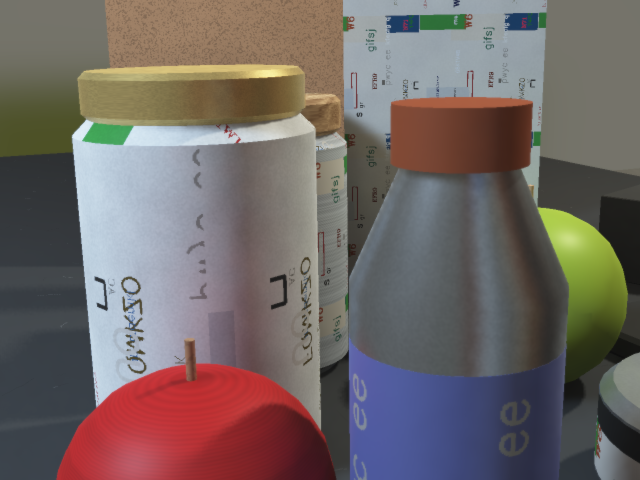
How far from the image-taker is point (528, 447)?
0.172 m

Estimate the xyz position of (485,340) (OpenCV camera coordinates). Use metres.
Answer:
(0.033, 0.020, 0.163)

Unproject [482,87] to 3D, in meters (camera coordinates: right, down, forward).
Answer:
(0.073, -0.069, 0.370)

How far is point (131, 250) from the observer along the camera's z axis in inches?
9.59

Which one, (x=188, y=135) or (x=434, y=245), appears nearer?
(x=434, y=245)

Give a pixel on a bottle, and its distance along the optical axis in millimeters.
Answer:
(457, 305), 162 millimeters

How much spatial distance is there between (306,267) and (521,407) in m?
0.110

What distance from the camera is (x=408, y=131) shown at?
16.8 cm

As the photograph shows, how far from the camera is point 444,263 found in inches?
6.47

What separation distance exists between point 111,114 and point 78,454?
0.329 ft

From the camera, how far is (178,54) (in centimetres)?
51.6

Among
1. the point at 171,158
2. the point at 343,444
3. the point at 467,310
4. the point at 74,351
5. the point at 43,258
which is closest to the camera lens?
the point at 467,310

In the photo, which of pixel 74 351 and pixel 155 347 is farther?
pixel 74 351

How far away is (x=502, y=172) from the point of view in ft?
0.552

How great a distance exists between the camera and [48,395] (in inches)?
13.59

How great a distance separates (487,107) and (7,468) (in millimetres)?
217

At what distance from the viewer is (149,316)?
0.810 ft

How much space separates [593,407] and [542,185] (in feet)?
1.647
